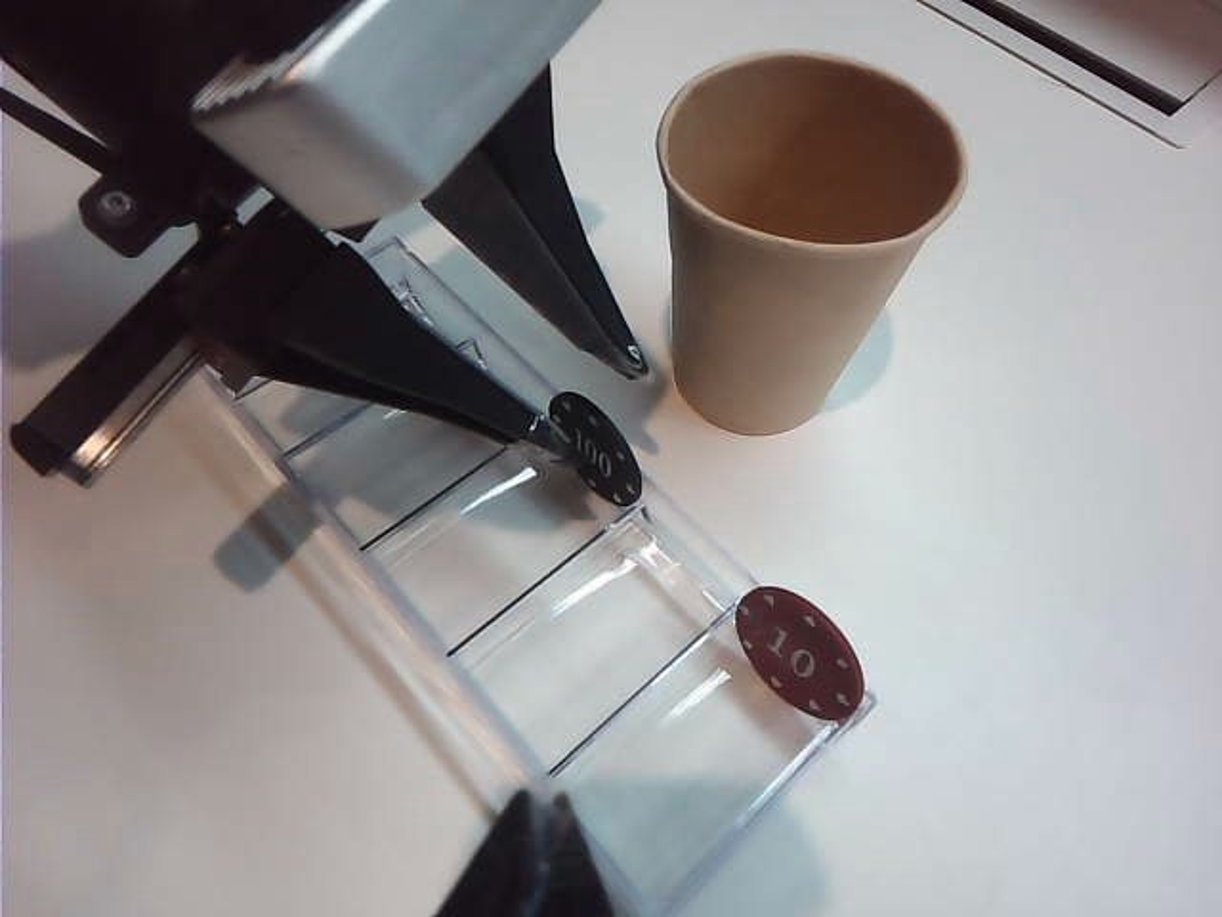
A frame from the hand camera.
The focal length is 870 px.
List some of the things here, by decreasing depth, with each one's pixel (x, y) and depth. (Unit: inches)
brown paper cup: [802, 188]; 10.3 in
clear plastic tray: [560, 637]; 9.6 in
red poker chip: [791, 644]; 8.6 in

